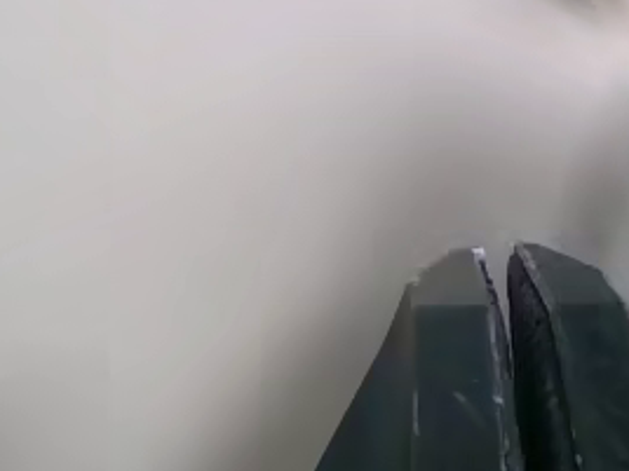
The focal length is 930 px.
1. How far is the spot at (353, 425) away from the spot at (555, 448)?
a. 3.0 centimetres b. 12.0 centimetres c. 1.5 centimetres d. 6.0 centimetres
c.
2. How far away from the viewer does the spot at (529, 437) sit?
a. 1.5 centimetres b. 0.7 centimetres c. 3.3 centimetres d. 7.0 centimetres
d.
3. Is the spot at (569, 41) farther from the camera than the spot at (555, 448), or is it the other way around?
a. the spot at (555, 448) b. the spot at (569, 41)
b.
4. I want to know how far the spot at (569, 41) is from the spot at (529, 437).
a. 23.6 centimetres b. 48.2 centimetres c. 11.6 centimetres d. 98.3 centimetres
a.
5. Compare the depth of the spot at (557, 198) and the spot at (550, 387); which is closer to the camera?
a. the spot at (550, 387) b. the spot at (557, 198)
a.
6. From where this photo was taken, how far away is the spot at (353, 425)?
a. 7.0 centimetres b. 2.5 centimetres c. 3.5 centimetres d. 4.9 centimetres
a.
